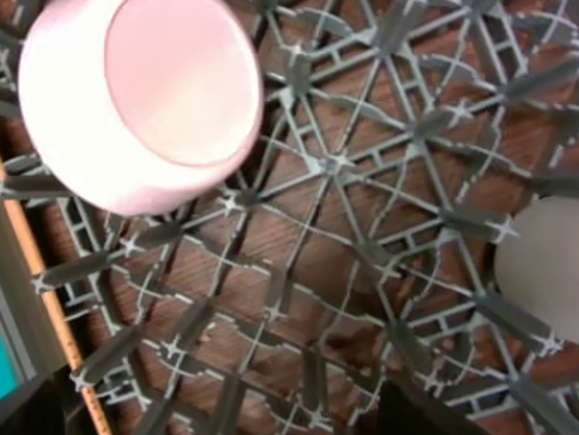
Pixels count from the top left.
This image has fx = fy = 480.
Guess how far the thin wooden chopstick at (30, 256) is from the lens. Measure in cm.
It's 29.1 cm away.

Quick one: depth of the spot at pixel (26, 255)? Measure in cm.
The spot at pixel (26, 255) sits about 29.1 cm away.

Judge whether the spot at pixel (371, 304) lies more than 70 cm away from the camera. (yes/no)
no

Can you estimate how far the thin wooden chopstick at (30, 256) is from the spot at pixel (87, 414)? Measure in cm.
11.3 cm

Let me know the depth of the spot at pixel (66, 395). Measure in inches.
11.6 in from the camera.

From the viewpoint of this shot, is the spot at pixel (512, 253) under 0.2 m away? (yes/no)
no

